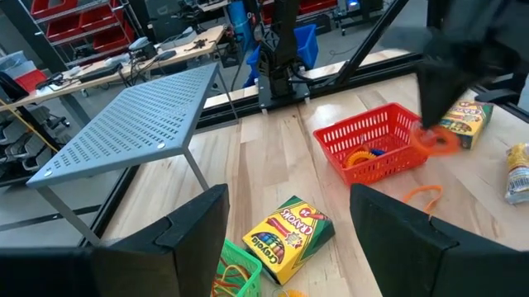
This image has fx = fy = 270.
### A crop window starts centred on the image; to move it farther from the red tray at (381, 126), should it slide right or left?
left

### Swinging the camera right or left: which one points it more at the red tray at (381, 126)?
right

